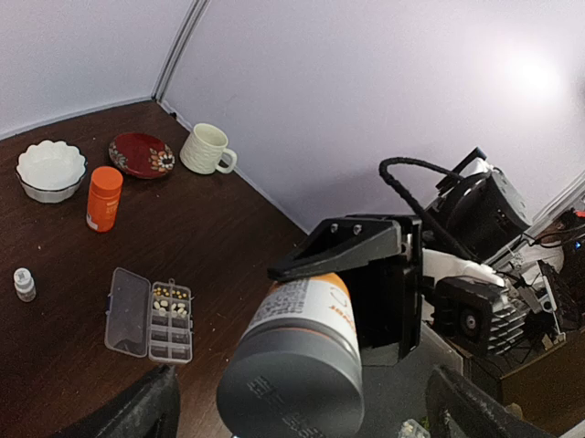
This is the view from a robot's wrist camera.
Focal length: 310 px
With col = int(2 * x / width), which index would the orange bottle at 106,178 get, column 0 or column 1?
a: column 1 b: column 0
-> b
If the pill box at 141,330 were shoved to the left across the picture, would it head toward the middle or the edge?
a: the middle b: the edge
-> b
